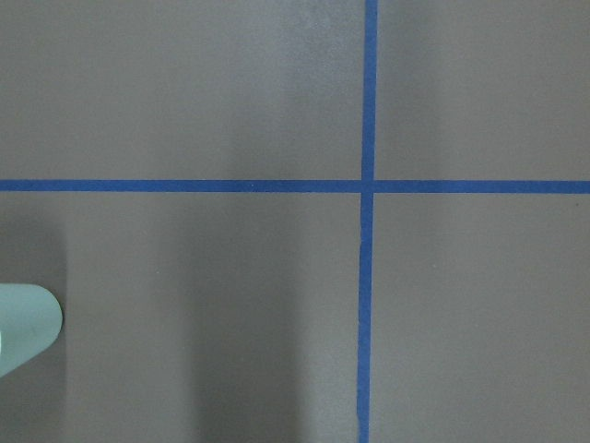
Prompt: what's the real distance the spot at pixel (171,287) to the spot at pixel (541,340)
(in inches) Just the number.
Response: 12

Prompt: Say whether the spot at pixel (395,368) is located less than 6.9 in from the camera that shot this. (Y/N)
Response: N.

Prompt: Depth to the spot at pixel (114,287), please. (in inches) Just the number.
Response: 14

